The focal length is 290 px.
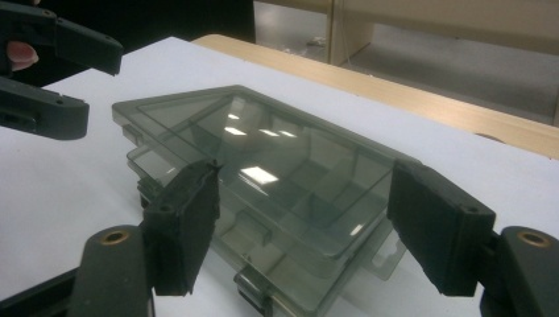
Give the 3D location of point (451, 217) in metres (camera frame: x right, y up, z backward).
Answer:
(0.043, -0.014, -0.071)

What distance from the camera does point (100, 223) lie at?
0.242 m

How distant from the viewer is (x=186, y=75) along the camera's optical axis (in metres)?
0.434

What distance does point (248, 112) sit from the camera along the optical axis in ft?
0.944

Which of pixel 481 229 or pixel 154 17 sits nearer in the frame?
pixel 481 229

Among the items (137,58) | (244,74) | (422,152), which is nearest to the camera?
(422,152)

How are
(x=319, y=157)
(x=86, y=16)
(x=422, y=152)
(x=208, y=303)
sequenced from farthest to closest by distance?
(x=86, y=16) > (x=422, y=152) > (x=319, y=157) > (x=208, y=303)

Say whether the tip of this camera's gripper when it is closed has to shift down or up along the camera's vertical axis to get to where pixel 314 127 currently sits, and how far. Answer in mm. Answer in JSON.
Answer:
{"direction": "up", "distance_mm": 34}

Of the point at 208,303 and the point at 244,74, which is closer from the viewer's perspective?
the point at 208,303

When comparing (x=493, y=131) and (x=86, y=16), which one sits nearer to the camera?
(x=493, y=131)

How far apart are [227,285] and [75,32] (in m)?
0.199

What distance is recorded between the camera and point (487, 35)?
1.293m

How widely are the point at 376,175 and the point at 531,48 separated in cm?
151.2

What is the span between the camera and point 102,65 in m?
0.205

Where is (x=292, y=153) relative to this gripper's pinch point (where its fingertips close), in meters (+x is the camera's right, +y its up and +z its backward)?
(0.003, 0.011, -0.143)

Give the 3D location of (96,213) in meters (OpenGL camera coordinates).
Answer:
(-0.160, -0.048, -0.250)

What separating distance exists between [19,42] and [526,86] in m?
2.196

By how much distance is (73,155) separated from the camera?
310 millimetres

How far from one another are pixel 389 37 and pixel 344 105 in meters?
2.220

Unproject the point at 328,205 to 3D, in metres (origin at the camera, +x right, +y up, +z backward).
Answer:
(0.036, -0.033, -0.206)

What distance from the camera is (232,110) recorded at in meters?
0.290

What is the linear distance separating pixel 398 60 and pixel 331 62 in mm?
491

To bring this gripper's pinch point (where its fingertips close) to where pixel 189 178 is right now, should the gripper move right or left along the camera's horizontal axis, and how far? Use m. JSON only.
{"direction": "left", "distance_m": 0.034}

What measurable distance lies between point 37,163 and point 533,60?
257.0 centimetres

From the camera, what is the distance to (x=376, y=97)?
40.6 cm

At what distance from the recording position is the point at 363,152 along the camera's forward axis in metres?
0.233

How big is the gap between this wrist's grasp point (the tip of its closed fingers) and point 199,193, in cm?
4.8
